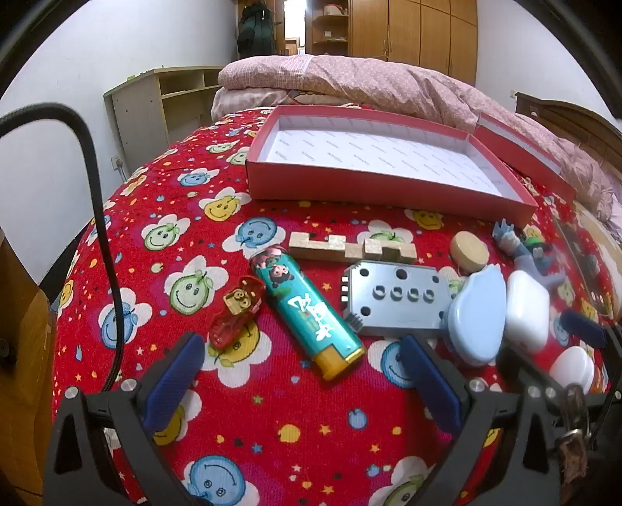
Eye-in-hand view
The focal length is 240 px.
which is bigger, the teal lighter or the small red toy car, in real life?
the teal lighter
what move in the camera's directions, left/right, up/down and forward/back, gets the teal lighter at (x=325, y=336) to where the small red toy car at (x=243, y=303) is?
left: 3.8 cm, up: 1.4 cm and forward: 0.7 cm
